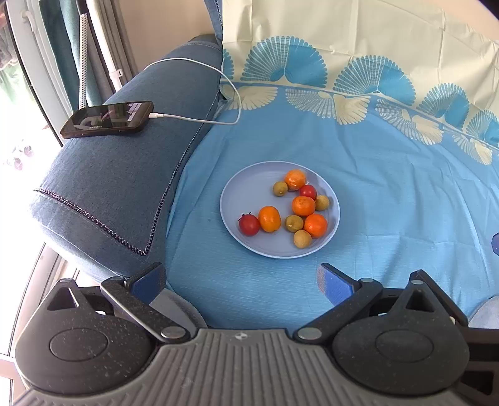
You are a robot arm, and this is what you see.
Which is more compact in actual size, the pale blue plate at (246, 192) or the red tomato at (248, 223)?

The red tomato.

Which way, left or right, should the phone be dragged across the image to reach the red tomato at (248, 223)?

Right.

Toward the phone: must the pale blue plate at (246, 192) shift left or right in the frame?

Left.

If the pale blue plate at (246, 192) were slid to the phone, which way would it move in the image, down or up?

Up.

